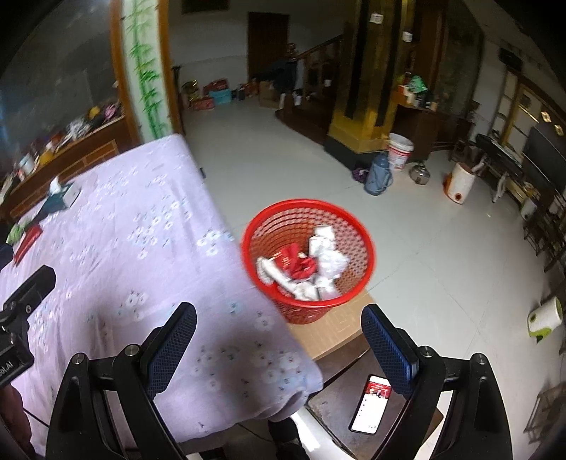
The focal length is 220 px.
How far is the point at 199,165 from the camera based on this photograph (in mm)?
1974

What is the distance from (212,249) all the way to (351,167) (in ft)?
6.35

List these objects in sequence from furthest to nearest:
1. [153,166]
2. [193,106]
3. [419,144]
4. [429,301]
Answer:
[193,106]
[419,144]
[429,301]
[153,166]

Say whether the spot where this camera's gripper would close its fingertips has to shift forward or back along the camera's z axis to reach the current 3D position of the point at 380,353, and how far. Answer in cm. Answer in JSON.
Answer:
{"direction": "back", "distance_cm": 4.4}

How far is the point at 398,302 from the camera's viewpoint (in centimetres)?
110.4

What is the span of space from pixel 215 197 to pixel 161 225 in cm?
131.7

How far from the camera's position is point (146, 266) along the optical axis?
0.33 meters

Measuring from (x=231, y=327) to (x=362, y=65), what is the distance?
198.6 centimetres

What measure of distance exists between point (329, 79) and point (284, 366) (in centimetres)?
356.9

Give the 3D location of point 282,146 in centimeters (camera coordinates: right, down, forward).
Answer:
(3.9, -107.2, 222.5)

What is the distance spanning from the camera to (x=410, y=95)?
139.4 cm

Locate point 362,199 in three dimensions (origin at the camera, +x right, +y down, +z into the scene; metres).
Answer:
(0.686, -0.365, 1.671)

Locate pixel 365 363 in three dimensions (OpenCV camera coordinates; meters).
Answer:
(0.227, 0.312, 0.476)

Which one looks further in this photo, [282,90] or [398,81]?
[282,90]

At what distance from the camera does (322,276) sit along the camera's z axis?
347 mm

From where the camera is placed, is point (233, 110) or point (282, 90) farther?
point (233, 110)

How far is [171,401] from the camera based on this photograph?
0.19m

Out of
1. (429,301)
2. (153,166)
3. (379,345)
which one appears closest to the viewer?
(379,345)

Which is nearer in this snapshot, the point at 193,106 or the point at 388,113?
the point at 388,113

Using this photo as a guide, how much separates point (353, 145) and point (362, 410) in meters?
1.99

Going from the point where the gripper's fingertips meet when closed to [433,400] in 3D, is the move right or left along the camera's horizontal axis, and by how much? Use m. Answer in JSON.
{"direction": "right", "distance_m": 0.047}

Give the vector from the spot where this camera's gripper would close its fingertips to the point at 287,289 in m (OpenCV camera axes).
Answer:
(0.012, 0.036, 0.213)

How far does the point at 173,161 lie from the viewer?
0.56m

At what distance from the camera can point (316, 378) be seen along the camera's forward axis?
0.27 meters

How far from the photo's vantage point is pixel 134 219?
1.321ft

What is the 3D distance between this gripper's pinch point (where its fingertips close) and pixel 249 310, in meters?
0.17

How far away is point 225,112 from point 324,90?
1.66 meters
